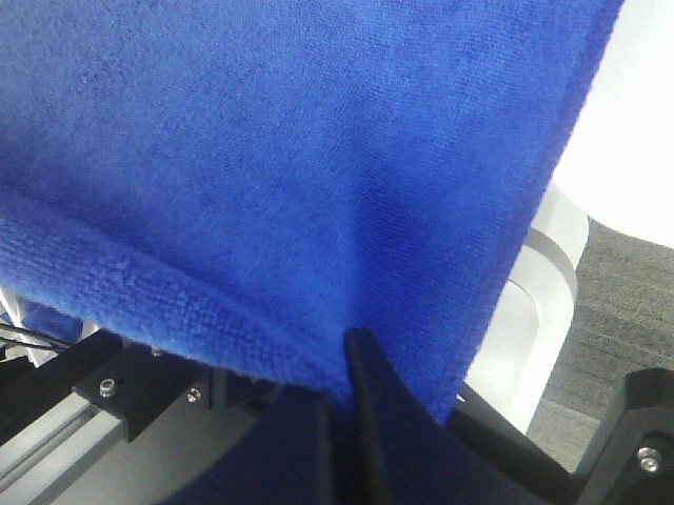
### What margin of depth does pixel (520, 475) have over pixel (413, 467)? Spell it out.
two hundred thirty-two millimetres

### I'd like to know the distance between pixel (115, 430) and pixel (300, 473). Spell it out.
two hundred eighty-four millimetres

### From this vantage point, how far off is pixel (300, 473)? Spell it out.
sixty-six millimetres

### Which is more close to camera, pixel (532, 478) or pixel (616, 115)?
pixel (616, 115)

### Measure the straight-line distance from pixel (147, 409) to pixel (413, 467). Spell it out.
two hundred ninety-nine millimetres

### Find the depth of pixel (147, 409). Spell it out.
three hundred twenty-seven millimetres

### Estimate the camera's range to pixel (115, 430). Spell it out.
three hundred seven millimetres

